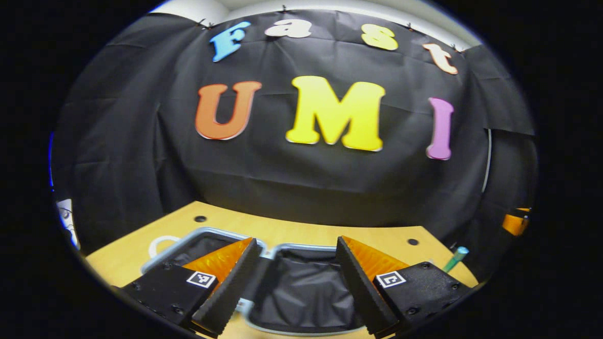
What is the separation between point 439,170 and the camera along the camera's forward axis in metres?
0.507

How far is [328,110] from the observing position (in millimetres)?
516

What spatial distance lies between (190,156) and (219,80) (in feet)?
1.285

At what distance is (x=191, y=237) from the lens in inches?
11.53

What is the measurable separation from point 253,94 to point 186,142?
369 mm

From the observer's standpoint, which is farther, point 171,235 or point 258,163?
point 258,163

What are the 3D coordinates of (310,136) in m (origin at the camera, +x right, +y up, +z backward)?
(0.031, 0.125, -0.532)

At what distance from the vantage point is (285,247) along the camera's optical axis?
13.85 inches

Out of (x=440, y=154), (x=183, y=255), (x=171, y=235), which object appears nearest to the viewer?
(x=183, y=255)

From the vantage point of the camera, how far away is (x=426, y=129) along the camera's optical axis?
19.48 inches

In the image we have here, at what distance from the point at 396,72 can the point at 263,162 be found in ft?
2.305

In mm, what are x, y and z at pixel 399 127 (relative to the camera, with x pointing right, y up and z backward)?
(368, 178, -511)

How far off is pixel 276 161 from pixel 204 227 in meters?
0.335

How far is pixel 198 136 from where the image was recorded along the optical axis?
0.559 m

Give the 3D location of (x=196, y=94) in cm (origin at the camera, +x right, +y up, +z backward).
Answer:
(-46.2, 37.5, -53.2)

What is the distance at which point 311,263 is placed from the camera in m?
0.346

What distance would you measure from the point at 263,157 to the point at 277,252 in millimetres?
357

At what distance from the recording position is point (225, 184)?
58.4 centimetres

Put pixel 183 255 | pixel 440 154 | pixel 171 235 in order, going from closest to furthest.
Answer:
pixel 183 255, pixel 171 235, pixel 440 154

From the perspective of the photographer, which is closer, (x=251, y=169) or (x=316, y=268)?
(x=316, y=268)

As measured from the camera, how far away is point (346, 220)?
1.912 ft

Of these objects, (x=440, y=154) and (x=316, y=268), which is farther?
(x=440, y=154)

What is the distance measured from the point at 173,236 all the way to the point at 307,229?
45.1 cm
